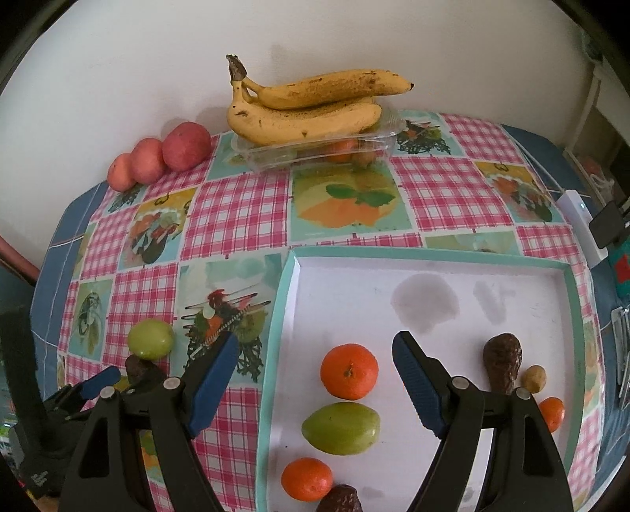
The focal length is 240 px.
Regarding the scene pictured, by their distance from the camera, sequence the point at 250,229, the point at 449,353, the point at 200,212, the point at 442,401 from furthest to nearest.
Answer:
the point at 200,212, the point at 250,229, the point at 449,353, the point at 442,401

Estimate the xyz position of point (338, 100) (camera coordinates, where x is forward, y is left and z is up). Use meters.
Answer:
(0.224, -0.028, 0.194)

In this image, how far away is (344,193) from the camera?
241 millimetres

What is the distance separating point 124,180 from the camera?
12.03 inches

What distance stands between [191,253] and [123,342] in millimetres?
138

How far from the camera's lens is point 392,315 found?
0.600 feet

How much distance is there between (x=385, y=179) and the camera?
0.806 feet

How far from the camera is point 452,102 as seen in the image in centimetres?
28.6

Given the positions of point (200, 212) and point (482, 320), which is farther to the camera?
point (200, 212)

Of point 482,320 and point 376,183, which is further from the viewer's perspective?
point 376,183

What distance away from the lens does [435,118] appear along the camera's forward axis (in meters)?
0.296

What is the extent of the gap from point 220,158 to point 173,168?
7.6 centimetres

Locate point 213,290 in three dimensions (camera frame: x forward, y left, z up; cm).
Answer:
(21.8, 9.7, -1.9)

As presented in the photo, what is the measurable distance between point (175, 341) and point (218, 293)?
0.068 metres

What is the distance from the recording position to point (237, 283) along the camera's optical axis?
8.56 inches

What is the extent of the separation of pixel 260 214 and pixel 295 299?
101 mm

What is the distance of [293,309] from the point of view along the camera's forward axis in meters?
0.196

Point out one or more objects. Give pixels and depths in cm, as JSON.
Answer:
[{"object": "tray", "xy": [276, 335], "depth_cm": 16.9}]
